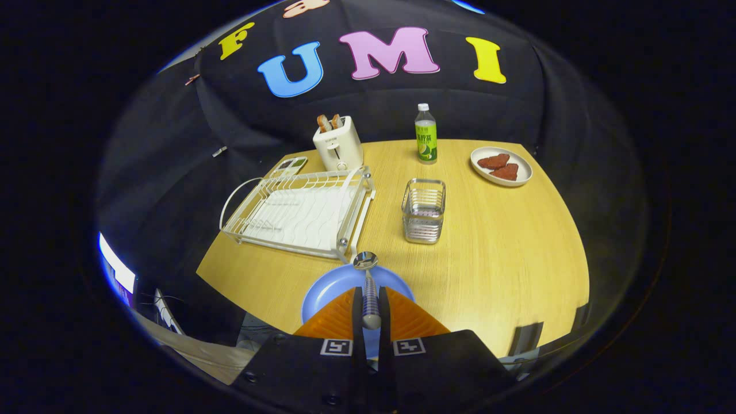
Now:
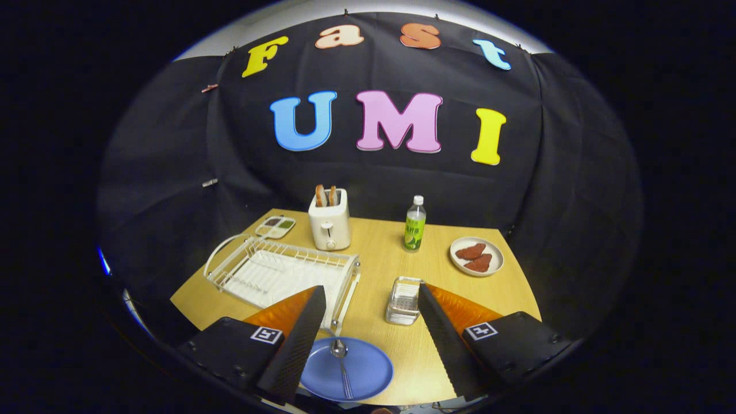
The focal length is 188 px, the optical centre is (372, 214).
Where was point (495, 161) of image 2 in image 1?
[502, 80]
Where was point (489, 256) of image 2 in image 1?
[515, 166]
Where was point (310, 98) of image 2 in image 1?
[294, 51]
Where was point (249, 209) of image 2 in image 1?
[263, 164]
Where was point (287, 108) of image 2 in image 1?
[275, 66]
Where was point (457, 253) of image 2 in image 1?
[480, 162]
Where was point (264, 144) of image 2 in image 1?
[261, 101]
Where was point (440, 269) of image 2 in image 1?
[463, 179]
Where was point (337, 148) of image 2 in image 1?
[334, 83]
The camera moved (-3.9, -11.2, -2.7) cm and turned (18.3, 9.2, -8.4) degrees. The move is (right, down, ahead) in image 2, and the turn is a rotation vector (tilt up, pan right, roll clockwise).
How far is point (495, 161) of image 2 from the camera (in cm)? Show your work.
Same point in image 1: (502, 80)
Lens distortion: too large to triangulate
Estimated depth ~ 69.6 cm
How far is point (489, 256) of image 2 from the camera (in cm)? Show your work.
Same point in image 1: (515, 166)
Lens distortion: too large to triangulate
Estimated depth ~ 53.4 cm
